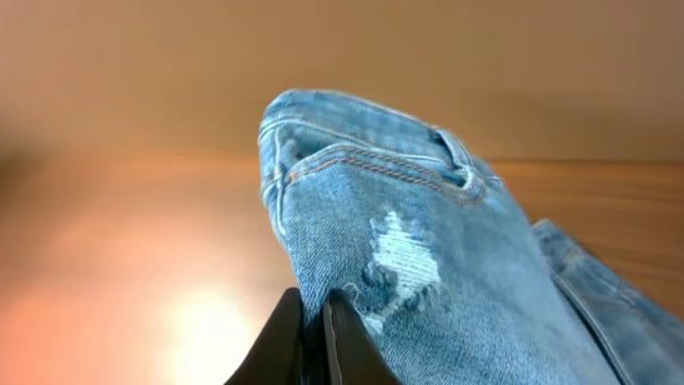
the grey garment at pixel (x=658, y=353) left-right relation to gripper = right
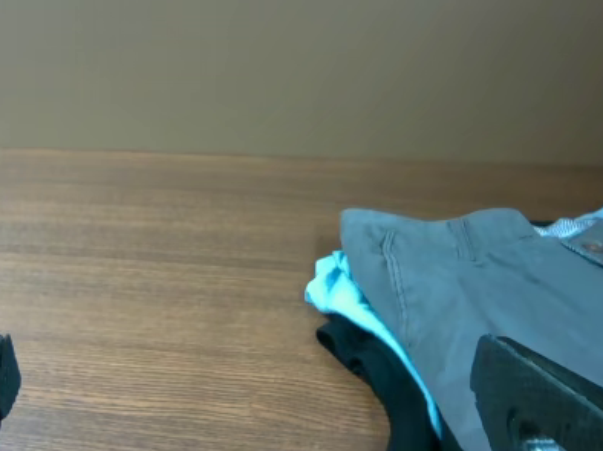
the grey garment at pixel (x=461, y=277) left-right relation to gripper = right
